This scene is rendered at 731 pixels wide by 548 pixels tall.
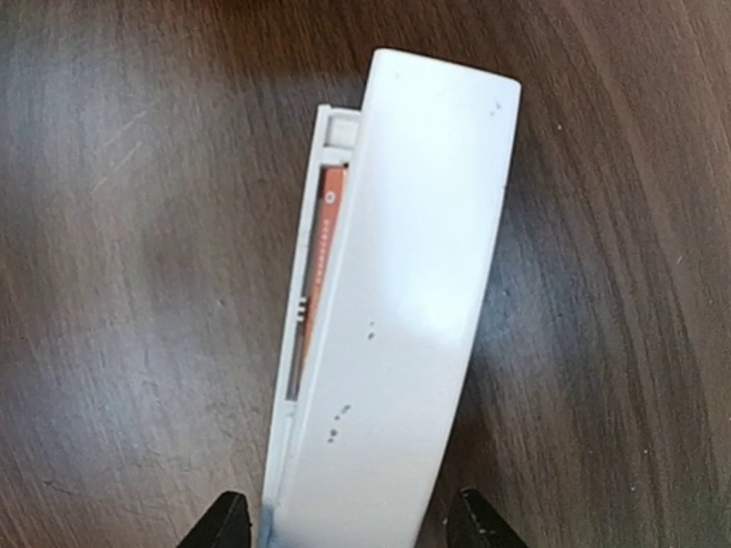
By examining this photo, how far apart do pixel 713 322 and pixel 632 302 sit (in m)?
0.031

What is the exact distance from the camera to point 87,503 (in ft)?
0.362

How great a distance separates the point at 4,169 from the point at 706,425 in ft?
0.708

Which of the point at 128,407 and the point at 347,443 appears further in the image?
the point at 128,407

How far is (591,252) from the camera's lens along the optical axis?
0.362ft

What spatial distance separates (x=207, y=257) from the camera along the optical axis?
109 millimetres

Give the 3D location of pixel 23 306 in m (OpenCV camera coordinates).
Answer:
(-0.093, 0.010, 0.108)

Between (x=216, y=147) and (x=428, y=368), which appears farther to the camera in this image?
(x=216, y=147)

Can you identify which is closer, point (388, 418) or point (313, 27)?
point (388, 418)

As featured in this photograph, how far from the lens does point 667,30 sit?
4.29 inches

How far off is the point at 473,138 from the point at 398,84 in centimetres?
1.6

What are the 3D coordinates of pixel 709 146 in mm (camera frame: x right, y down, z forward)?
(99, -35, 110)

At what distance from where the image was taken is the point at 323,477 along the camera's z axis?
0.270ft

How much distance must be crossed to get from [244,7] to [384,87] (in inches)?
2.17

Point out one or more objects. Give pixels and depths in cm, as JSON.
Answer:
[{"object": "dark wood-grain table", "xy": [51, 206], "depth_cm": 10.8}, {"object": "tiny orange cylindrical battery", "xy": [319, 268], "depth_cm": 8.5}]

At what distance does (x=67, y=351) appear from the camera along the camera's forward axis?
0.109 metres

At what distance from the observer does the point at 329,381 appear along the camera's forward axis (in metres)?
0.082

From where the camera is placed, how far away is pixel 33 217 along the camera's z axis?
10.8 centimetres
